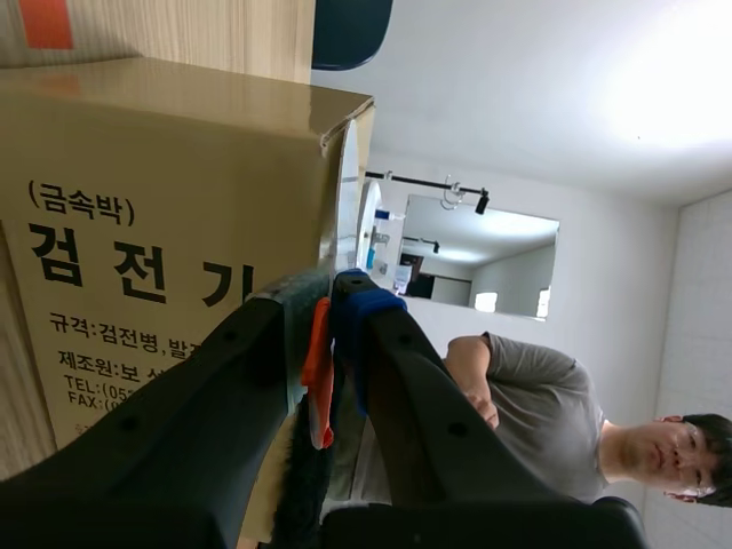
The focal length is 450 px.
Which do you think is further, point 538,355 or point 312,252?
point 538,355

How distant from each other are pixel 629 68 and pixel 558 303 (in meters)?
1.298

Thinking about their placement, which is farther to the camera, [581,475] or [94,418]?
[581,475]

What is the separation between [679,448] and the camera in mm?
825

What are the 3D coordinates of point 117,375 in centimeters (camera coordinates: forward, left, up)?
(15.8, 9.1, -3.7)

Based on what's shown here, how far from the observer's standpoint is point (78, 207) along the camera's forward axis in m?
0.129

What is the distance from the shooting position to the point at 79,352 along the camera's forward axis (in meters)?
0.156

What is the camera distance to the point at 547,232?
2.529m

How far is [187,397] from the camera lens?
2.69 inches

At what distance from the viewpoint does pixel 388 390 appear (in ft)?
0.280

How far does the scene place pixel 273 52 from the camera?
14.45 inches

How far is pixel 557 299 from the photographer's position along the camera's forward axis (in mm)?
2426

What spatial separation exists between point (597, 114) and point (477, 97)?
1.551ft

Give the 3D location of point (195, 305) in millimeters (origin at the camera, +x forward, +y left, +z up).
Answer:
(139, 55, -11)

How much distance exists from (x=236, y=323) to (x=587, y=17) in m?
1.561

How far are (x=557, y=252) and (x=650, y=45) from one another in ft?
4.124

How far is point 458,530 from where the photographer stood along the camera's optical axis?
0.043 meters

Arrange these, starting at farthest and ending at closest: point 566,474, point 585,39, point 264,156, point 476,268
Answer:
point 476,268 → point 585,39 → point 566,474 → point 264,156

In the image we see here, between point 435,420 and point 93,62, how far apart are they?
19.2cm

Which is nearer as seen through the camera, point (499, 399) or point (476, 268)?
point (499, 399)

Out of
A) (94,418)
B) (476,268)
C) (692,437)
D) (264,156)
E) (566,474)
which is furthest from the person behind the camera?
(476,268)

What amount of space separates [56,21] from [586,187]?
2611mm

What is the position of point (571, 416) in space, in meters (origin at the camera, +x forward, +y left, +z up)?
(0.942, -0.421, -0.308)
